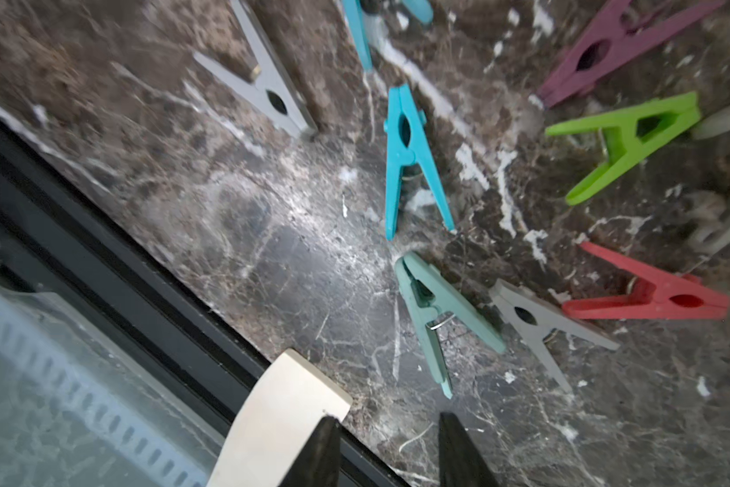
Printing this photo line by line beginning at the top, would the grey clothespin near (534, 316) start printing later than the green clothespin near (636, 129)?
yes

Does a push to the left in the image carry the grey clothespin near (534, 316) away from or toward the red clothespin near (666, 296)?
away from

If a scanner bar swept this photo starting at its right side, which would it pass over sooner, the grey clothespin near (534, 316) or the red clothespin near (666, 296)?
the red clothespin

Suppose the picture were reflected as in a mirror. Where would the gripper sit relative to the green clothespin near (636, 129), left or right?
right

